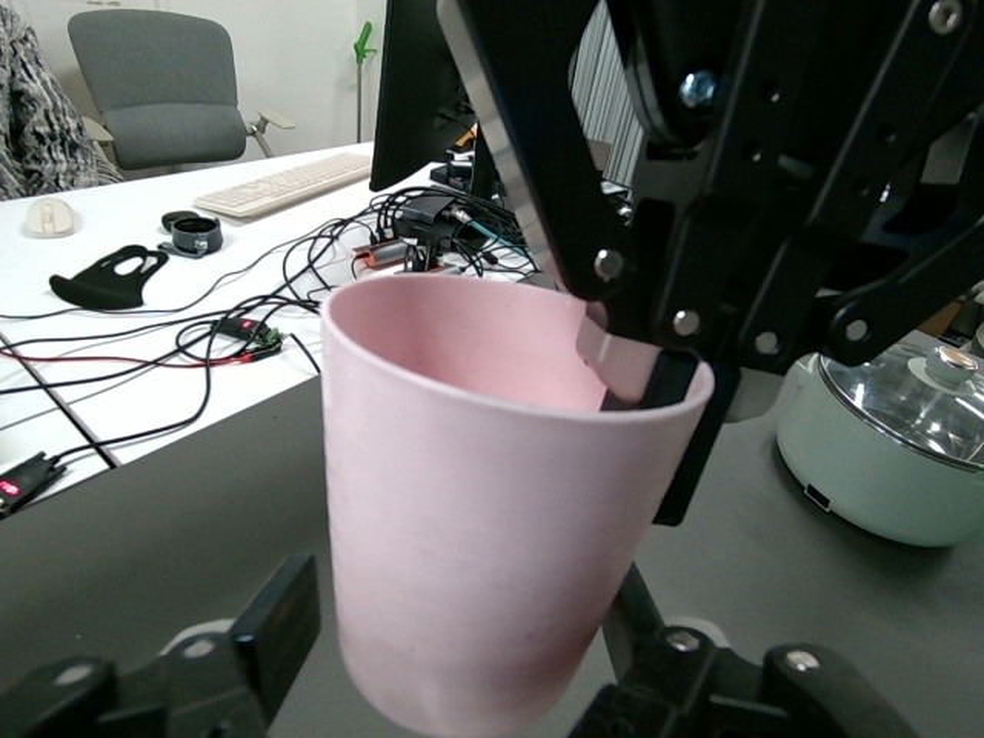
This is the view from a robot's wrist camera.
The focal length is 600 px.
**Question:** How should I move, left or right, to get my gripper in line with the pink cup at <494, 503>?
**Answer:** right

